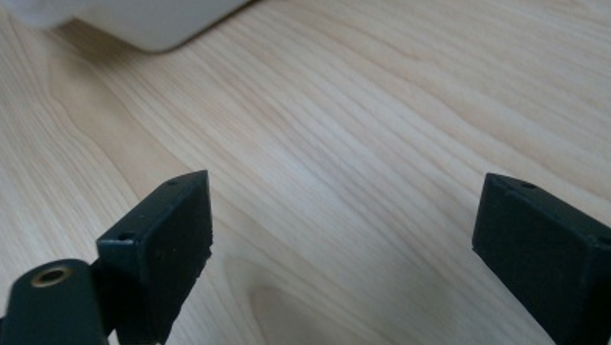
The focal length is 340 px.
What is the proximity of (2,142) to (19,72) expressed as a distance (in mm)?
47

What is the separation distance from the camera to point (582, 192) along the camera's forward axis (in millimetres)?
127

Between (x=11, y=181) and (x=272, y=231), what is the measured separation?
11.4 centimetres

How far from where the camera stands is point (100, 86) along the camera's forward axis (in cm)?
16.9

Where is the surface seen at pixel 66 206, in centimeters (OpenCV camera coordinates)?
(-9.5, 1.4, 13.5)

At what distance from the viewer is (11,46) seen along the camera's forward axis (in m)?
0.189

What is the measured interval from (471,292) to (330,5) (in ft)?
0.539

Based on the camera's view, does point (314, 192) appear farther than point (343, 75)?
No

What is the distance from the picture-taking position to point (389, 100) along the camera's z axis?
0.155 meters

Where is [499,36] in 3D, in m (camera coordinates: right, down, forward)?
(0.100, -0.070, 0.174)

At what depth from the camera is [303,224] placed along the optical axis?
126mm

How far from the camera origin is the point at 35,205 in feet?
0.448

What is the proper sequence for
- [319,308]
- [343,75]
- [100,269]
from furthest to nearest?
[343,75] > [319,308] > [100,269]

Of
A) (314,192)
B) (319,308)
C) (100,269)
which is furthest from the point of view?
(314,192)

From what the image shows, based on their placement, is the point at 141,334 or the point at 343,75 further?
the point at 343,75

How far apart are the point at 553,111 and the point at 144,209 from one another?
165 millimetres

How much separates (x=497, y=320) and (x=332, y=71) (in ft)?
0.406

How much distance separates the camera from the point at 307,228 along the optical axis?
125 mm

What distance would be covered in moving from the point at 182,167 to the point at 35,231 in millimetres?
59

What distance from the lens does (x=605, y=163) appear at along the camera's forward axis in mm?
133

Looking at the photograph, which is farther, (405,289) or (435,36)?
(435,36)

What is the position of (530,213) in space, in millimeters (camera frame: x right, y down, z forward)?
(49, 9, 73)

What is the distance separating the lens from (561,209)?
71 millimetres
